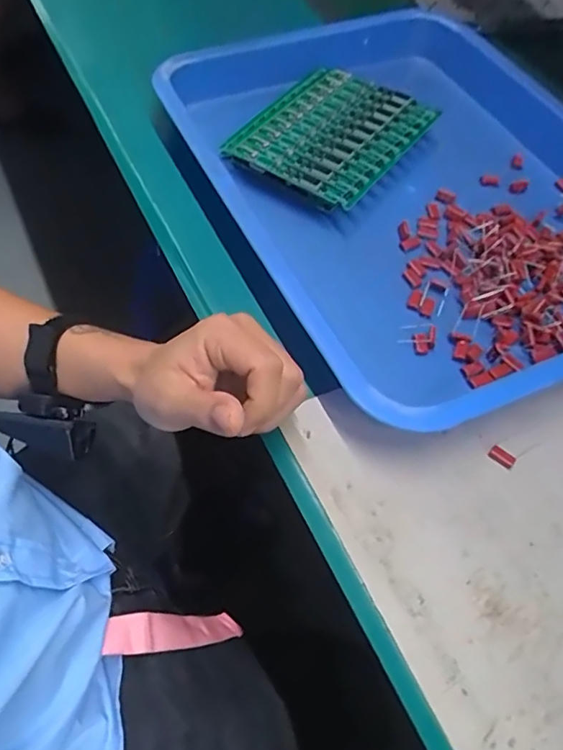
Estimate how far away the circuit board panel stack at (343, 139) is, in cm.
47.7
